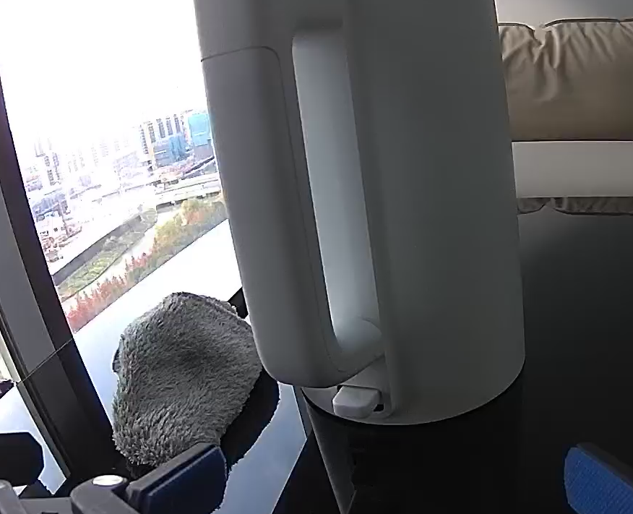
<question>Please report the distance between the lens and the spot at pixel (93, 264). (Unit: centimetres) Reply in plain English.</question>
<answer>The spot at pixel (93, 264) appears at a camera distance of 158.9 centimetres.</answer>
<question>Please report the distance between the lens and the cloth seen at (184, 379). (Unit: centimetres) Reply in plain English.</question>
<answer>The cloth seen at (184, 379) appears at a camera distance of 33.1 centimetres.</answer>
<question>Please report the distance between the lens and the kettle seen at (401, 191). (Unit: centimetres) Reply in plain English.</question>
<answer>The kettle seen at (401, 191) appears at a camera distance of 24.6 centimetres.</answer>
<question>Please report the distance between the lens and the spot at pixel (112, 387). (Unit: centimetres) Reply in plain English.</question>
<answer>The spot at pixel (112, 387) appears at a camera distance of 40.1 centimetres.</answer>
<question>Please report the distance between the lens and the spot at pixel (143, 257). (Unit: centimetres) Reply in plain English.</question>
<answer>The spot at pixel (143, 257) appears at a camera distance of 184.2 centimetres.</answer>
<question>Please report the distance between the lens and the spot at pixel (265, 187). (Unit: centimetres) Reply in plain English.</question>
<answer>The spot at pixel (265, 187) appears at a camera distance of 20.1 centimetres.</answer>
